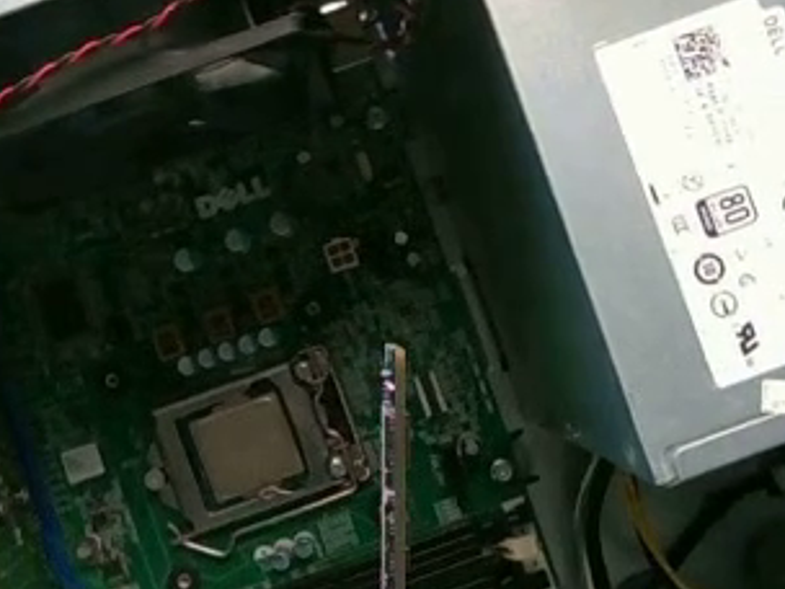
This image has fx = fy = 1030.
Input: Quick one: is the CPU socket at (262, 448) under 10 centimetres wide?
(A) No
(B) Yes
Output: B
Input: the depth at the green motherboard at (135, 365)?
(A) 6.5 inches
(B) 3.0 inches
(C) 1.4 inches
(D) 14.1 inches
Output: D
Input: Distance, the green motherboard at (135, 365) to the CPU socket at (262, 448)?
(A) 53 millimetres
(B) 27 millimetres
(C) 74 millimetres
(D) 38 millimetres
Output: A
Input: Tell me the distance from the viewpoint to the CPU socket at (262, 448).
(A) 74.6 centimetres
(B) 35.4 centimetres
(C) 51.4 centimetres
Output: B
